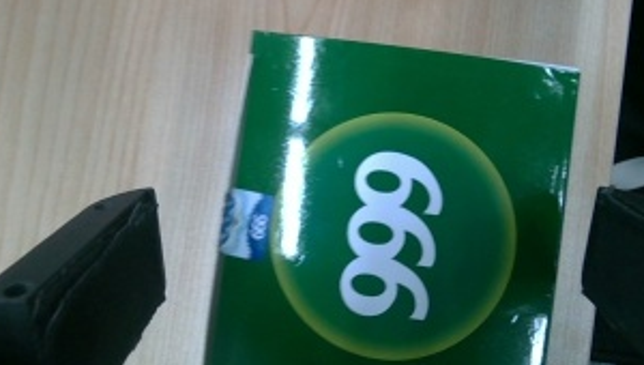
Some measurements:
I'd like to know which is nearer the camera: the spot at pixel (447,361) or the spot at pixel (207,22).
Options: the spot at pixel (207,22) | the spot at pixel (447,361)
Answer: the spot at pixel (447,361)
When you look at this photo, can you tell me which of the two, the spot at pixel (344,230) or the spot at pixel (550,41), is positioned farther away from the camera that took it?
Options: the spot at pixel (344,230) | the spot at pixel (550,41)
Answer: the spot at pixel (550,41)
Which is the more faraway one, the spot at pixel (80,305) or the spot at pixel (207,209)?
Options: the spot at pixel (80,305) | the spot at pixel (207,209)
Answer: the spot at pixel (207,209)
